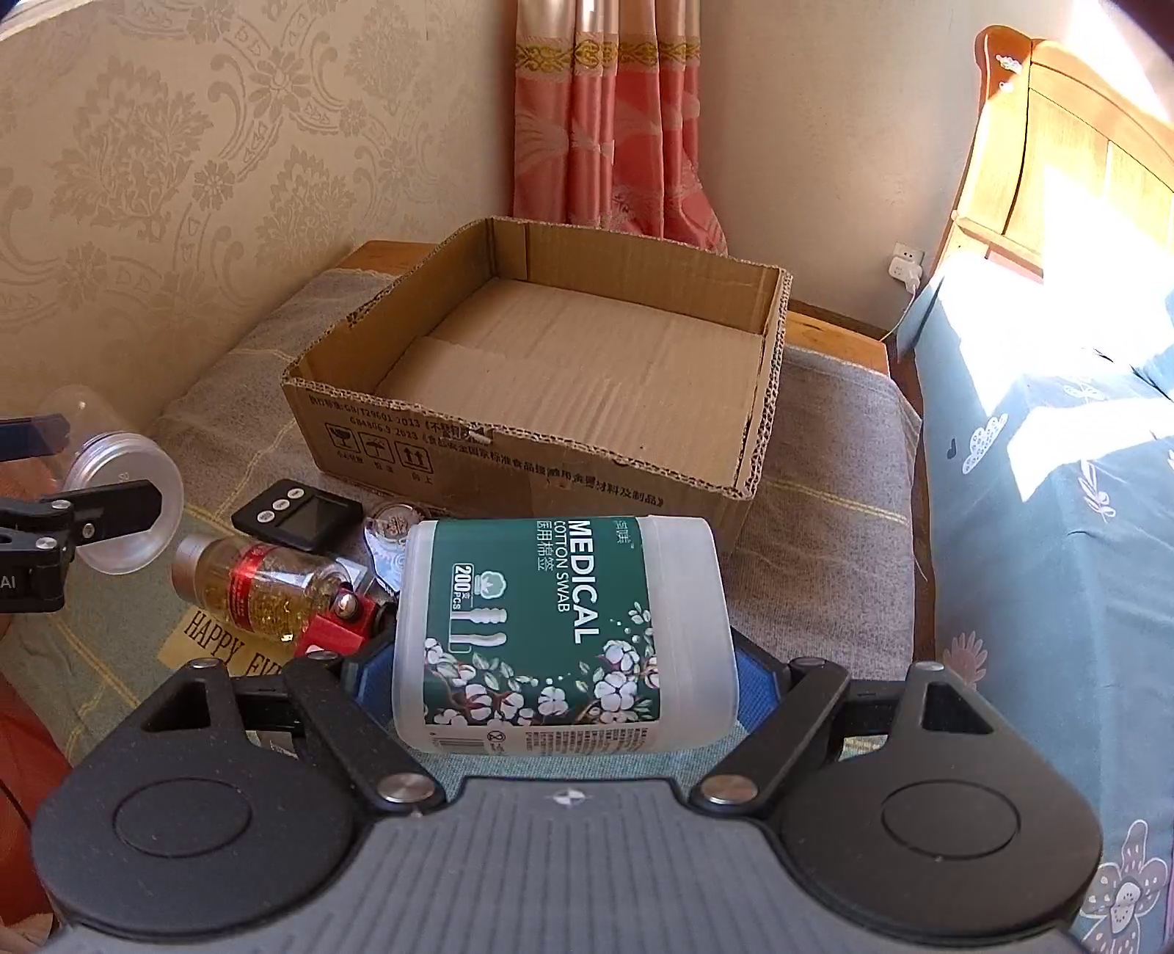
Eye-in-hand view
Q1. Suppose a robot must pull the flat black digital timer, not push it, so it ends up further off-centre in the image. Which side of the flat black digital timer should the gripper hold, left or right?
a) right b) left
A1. b

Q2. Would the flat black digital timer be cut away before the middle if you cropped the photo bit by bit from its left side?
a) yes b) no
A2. a

